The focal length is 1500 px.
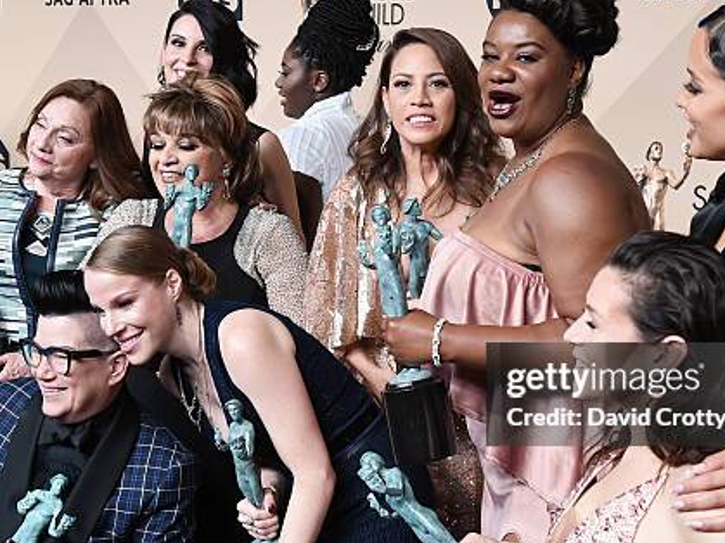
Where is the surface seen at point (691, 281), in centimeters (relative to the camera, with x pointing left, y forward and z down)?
(-34, 154, 1)

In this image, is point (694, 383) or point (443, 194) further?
point (443, 194)

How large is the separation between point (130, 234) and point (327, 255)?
0.55m

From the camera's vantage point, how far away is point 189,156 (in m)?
2.93

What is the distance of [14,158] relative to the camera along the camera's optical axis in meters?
5.81

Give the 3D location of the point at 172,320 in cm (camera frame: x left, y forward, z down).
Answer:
(30, 239, 8)

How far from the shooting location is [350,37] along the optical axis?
3.66 m

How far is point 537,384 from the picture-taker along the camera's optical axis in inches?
79.6

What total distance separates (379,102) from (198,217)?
432 mm

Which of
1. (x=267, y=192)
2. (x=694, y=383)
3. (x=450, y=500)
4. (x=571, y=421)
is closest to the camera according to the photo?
(x=694, y=383)

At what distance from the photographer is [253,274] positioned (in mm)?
2889

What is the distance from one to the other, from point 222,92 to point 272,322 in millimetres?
833

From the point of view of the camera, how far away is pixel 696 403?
5.04 feet

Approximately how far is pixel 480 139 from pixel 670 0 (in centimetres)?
140

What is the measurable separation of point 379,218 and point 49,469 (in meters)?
0.76

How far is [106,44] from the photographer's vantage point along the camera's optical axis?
217 inches

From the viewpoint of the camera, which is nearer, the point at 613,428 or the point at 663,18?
the point at 613,428

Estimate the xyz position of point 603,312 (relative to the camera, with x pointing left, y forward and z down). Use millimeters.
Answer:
(-254, 1583, 43)

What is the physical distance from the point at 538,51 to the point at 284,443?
704 millimetres

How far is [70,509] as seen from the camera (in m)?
2.39

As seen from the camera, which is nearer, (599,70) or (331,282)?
(331,282)

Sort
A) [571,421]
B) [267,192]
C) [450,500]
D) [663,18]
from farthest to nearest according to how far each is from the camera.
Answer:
[663,18] → [267,192] → [450,500] → [571,421]

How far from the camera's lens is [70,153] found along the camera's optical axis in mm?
3228
